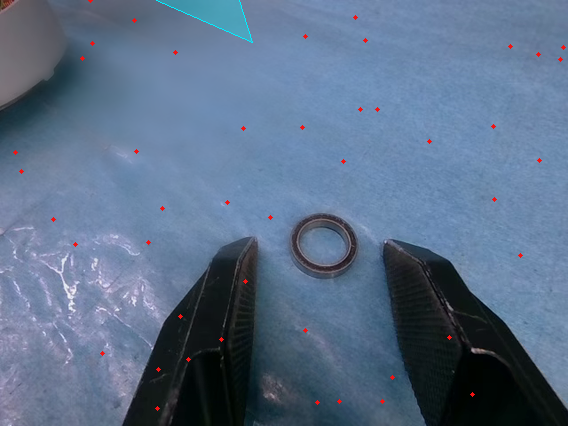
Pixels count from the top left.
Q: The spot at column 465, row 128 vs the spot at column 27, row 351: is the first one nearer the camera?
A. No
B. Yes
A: A. No
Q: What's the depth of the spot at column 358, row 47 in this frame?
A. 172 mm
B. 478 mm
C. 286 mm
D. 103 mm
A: A. 172 mm
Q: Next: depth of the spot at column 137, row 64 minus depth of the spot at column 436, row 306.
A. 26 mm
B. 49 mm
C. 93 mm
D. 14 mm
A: C. 93 mm
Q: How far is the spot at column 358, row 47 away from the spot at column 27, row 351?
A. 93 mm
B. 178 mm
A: B. 178 mm
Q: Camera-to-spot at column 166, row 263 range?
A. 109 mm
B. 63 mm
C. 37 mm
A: A. 109 mm
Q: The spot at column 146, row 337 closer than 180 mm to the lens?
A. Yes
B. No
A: A. Yes
